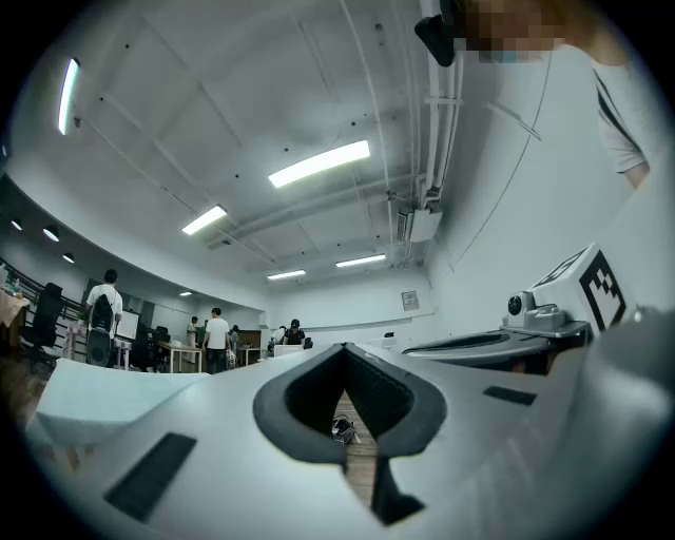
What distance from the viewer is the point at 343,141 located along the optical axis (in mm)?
2006

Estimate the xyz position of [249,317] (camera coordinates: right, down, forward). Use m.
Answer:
(-3.475, 1.968, 5.445)

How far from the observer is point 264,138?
1.832 meters

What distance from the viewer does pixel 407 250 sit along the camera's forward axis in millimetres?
3933

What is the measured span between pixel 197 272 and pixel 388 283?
541.4cm

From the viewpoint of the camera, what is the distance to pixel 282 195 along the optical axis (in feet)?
9.090

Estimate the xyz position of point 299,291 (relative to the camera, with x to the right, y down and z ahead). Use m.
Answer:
(-1.472, 0.891, 5.506)

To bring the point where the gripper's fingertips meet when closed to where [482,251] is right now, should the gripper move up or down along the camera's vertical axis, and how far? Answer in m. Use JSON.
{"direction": "up", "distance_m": 0.260}

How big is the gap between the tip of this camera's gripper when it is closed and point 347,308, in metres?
4.930

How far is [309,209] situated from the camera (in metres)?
3.021

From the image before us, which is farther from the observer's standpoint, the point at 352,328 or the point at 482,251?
the point at 352,328

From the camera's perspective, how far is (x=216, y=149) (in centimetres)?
179.5

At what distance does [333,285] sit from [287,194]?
327.8 cm

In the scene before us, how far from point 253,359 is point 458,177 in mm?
7639

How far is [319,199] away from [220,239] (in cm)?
290.3

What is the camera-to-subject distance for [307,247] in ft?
14.020

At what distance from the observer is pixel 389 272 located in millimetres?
4922

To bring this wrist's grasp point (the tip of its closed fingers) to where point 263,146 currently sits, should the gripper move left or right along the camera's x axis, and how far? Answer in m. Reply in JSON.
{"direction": "left", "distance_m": 1.178}

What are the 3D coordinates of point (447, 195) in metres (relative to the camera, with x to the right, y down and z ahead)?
(1.964, -1.303, 2.459)

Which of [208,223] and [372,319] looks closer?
[208,223]

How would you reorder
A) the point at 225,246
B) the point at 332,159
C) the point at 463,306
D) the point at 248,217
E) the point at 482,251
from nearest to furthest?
the point at 332,159 → the point at 482,251 → the point at 463,306 → the point at 248,217 → the point at 225,246

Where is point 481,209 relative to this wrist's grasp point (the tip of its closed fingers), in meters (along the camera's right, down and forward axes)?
(1.822, -0.798, 1.493)

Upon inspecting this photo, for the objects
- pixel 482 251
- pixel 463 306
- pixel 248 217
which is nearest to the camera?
pixel 482 251

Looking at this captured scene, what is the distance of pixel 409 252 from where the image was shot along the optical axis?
4.037 m

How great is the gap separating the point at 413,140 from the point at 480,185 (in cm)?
103.5

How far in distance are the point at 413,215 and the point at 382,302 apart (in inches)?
114.82
